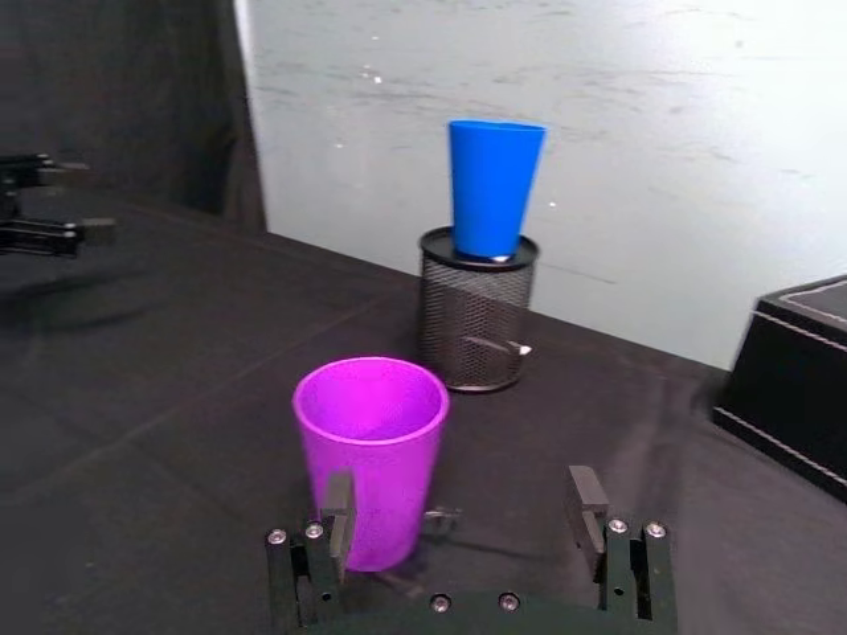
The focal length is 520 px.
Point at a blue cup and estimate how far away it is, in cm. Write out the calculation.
Position in the image: (492, 155)
Opposite edges: (453, 189), (531, 189)
Span in pixels = 531 - 453 = 78 px
True span ≈ 4.9 cm
Depth = focal length * true span / span in pixels = 520 * 4.9 / 78 = 32.7 cm
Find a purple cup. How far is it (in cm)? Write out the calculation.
Position in the image: (372, 413)
Opposite edges: (361, 357), (405, 557)
Span in pixels = sqrt((405 - 361)^2 + (557 - 357)^2) = 205 px
True span ≈ 9.6 cm
Depth = focal length * true span / span in pixels = 520 * 9.6 / 205 = 24.4 cm
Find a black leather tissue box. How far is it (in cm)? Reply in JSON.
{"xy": [784, 397], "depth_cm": 31.3}
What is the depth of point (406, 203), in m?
0.890
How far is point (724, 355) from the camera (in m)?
0.676
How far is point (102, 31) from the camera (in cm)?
77.5
